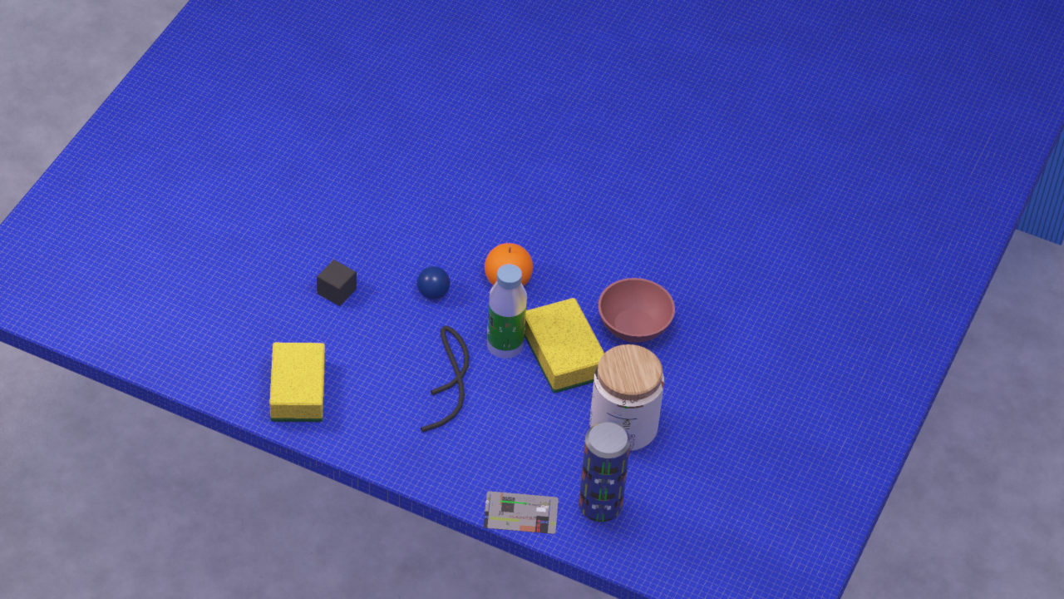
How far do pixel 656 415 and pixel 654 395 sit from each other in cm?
4.3

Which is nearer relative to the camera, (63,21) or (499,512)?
(499,512)

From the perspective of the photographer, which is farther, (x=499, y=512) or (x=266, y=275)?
(x=266, y=275)

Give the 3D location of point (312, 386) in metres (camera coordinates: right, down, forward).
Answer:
(-0.268, 0.106, 3.114)

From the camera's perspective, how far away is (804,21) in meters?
3.635

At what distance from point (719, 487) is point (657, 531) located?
0.339 feet

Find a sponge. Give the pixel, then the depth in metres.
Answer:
(298, 382), 3.117 metres

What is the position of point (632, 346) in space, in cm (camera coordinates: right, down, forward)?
(12.2, 5.7, 307.8)

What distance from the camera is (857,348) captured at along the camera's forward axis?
324.2cm

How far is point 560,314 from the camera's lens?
3.207 meters

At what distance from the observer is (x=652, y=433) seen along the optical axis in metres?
3.109

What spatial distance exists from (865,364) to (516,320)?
450mm

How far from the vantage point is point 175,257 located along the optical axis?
3288 millimetres

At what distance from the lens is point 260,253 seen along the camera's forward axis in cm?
329.9

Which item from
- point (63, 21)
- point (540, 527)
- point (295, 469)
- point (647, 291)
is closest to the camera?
point (540, 527)

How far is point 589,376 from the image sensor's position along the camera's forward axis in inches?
124.85

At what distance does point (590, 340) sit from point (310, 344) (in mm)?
348

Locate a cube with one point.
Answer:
[337, 283]

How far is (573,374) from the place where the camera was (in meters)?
3.156
